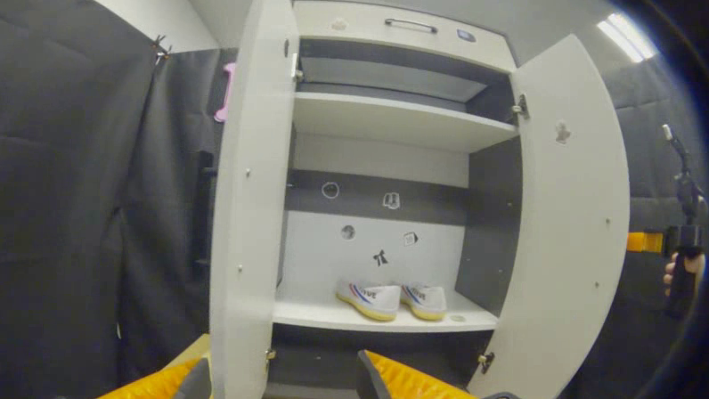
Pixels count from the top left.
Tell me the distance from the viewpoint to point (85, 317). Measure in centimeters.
57.3
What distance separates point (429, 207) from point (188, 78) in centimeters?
108.1
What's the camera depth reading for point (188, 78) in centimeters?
94.4
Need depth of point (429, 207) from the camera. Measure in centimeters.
81.5
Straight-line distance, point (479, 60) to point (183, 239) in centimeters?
112.4
